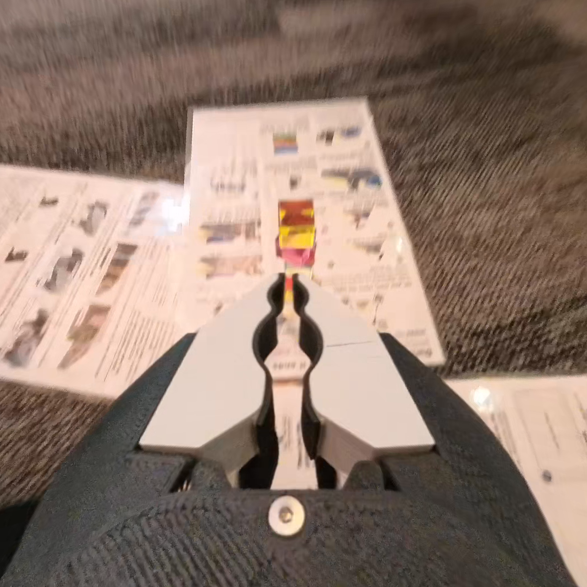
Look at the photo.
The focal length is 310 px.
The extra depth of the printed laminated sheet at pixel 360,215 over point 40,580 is 15 inches.
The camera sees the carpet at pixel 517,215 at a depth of 17 inches.
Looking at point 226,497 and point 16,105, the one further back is point 16,105.
